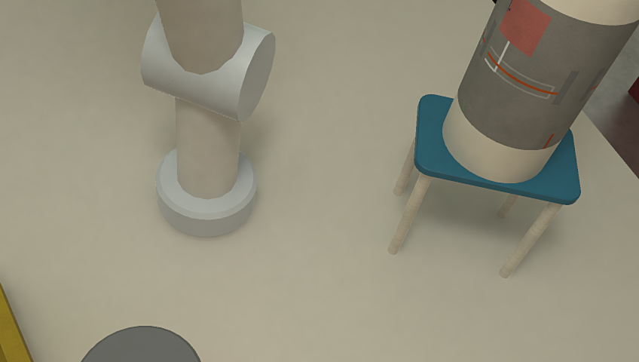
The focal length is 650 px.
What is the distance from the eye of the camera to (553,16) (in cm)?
39.1

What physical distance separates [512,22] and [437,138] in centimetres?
13.2

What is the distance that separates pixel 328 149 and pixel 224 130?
18.9 cm

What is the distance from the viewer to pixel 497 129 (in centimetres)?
46.8

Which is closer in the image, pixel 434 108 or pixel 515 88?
pixel 515 88

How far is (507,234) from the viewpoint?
2.104 ft

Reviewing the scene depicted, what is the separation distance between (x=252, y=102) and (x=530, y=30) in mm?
204

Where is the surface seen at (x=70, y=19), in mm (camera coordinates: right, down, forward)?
(-283, -184, 737)

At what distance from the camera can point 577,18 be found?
15.17 inches

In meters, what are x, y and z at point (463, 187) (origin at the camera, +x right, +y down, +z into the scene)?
(0.150, 0.007, 0.671)

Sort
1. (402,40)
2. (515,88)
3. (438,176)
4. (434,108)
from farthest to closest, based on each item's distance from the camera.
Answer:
(402,40), (434,108), (438,176), (515,88)

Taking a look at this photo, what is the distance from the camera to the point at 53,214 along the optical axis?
577mm

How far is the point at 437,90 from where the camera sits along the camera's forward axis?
0.758 m

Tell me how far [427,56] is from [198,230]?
0.379 metres

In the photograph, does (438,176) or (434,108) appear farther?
(434,108)

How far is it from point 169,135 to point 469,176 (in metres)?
0.310

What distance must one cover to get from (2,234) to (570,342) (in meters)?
0.506

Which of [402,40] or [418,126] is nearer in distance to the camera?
[418,126]

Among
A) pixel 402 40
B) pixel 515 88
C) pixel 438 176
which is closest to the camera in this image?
pixel 515 88

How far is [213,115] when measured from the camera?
48.8 centimetres

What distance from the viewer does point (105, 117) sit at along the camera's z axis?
65.6 cm

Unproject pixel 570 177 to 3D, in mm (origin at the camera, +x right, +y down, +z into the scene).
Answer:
(202, -3, 521)

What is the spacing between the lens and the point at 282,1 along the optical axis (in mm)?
817
